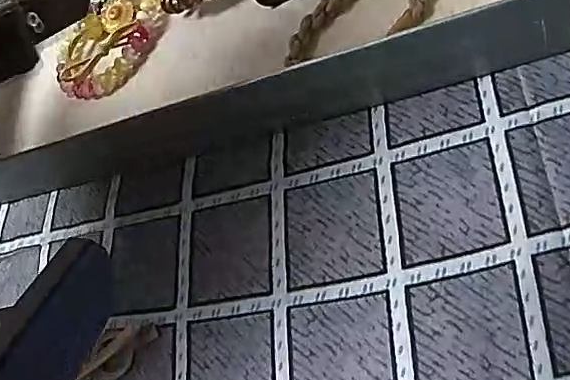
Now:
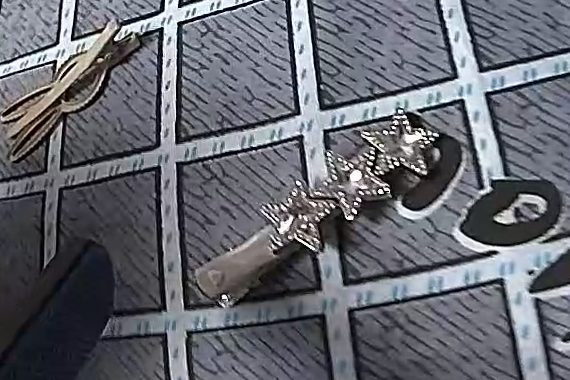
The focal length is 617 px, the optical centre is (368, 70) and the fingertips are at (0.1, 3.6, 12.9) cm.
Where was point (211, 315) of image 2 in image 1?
out of view
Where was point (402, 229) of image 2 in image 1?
out of view
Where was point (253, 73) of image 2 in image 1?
out of view
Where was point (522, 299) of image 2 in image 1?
out of view
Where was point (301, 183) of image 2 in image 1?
out of view
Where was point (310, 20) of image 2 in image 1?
[288, 341]
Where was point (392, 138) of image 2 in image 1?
out of view
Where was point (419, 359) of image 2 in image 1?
out of view
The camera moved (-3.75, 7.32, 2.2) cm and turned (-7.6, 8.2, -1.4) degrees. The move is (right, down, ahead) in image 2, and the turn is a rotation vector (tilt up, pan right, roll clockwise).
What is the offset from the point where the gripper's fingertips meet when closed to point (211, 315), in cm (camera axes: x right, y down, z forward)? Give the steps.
Same point in image 1: out of view, so can't triangulate
Depth by eye ≈ 13.1 cm
Right of the camera ≈ -3.6 cm
Down from the camera ≈ 5.7 cm
Offset = (right, down, depth) - fingertips = (-3.6, 5.7, 13.1) - (0.1, 3.6, 12.9) = (-3.7, 2.1, 0.2) cm
Between the fingers? no
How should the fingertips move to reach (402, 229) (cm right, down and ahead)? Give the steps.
Same point in image 1: out of view, so can't triangulate
Depth by eye ≈ 13.2 cm
Right of the camera = (x - centre x) · depth / focal length = (402 - 368) · 13.2 / 617 = 0.7 cm
Down from the camera = (y - centre y) · depth / focal length = (229 - 70) · 13.2 / 617 = 3.4 cm
Offset = (right, down, depth) - fingertips = (0.7, 3.4, 13.2) - (0.1, 3.6, 12.9) = (0.6, -0.2, 0.3) cm
Between the fingers? yes
